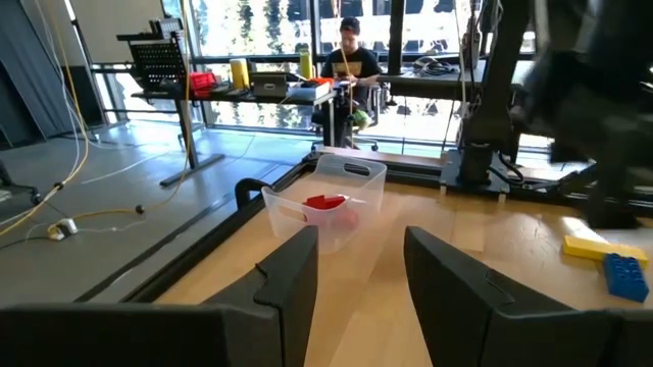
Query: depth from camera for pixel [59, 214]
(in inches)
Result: Somewhere near 98.2 inches.
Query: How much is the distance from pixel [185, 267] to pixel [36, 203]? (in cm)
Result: Roughly 307.1 centimeters.
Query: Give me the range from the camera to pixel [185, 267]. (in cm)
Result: It's 45.8 centimeters away.
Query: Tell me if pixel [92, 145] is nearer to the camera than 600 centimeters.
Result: Yes
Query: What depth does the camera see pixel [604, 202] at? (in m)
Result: Maybe 0.190 meters.
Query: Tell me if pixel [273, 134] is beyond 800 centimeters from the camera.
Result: No
